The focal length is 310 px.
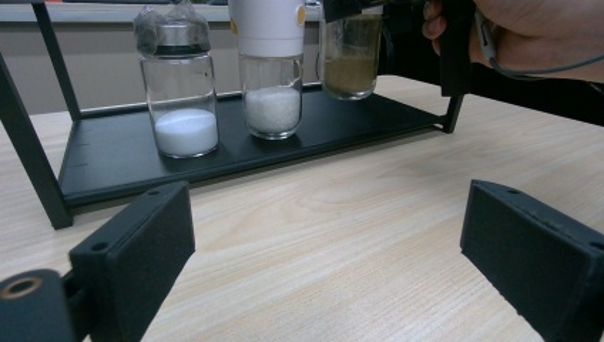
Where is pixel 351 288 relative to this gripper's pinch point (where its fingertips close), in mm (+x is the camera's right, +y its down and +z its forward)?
(17, 55, 51)

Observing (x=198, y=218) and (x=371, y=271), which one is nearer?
(x=371, y=271)

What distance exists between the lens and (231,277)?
17.0 centimetres

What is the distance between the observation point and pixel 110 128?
32.7 centimetres

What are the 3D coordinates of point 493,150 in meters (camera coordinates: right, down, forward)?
(0.206, -0.023, 0.331)

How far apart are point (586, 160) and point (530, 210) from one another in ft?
1.107

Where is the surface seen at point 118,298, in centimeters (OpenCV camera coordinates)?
(-3.6, 2.5, 6.0)

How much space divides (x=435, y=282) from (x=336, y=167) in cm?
14.0

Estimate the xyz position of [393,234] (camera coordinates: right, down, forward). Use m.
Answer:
(0.061, 0.042, 0.204)

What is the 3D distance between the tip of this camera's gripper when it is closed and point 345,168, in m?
0.174

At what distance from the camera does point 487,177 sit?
277 millimetres

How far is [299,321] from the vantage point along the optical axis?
0.147 metres

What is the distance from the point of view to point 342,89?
322mm

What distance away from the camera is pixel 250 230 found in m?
0.205

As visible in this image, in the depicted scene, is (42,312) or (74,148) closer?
(42,312)

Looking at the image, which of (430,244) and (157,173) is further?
(157,173)

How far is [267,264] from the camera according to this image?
0.179 m

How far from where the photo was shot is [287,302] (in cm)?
15.6

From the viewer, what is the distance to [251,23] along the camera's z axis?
0.252 metres

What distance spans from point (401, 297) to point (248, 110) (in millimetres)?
214

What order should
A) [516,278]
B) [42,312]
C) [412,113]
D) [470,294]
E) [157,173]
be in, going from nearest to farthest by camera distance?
1. [42,312]
2. [516,278]
3. [470,294]
4. [157,173]
5. [412,113]

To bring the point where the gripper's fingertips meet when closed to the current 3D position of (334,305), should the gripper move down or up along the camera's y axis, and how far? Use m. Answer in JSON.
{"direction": "down", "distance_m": 0.060}

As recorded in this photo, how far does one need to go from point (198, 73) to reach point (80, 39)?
1.408m

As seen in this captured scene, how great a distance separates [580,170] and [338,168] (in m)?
0.233

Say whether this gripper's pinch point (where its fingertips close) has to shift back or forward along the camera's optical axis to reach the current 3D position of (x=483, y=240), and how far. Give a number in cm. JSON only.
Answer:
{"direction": "back", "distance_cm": 2.5}

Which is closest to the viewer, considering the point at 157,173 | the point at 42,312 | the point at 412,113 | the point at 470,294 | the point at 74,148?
the point at 42,312

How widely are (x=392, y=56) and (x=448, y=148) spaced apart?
4.001 ft
